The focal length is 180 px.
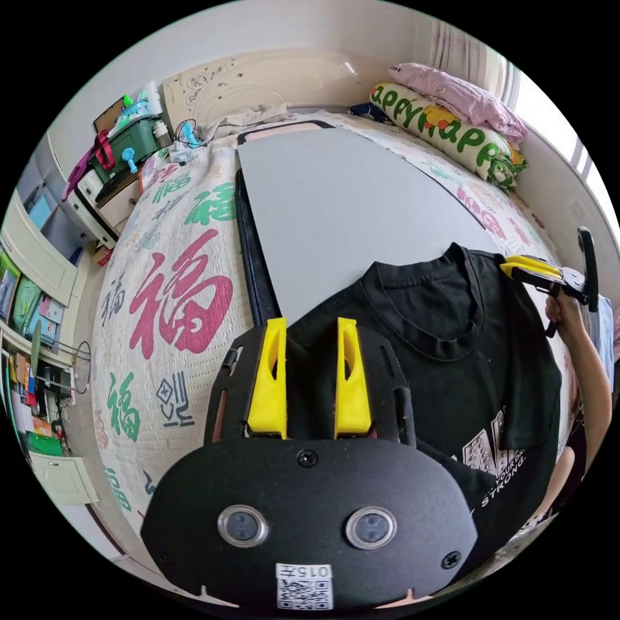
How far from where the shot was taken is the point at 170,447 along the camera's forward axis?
0.182 meters

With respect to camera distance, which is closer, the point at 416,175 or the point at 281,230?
the point at 281,230

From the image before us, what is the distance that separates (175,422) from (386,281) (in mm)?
381

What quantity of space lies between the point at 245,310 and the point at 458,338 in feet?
1.060

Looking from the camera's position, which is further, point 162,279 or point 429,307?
point 162,279

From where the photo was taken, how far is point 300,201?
33.8 cm

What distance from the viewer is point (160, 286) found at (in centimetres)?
29.7

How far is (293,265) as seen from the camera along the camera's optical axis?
273mm

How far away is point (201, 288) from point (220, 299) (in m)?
0.051

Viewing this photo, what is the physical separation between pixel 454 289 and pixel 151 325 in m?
0.544

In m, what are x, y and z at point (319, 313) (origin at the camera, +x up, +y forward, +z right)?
(0.004, 0.240, 0.011)

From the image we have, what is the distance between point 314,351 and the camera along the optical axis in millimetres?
232

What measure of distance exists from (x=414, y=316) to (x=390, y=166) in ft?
1.706

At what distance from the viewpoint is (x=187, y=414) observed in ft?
0.673

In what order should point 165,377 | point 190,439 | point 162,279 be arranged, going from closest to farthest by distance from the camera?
point 190,439 → point 165,377 → point 162,279

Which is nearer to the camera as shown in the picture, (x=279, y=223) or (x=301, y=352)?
(x=301, y=352)

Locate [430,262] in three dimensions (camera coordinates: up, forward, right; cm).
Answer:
(9.4, 26.9, 20.7)

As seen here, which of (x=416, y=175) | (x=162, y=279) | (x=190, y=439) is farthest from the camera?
(x=416, y=175)

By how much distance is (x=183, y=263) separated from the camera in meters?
0.313

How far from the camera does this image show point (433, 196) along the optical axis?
1.184 feet

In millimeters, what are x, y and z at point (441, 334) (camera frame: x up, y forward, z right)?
(-26, 218, 184)

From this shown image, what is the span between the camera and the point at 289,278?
264mm

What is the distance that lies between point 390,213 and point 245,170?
444 mm
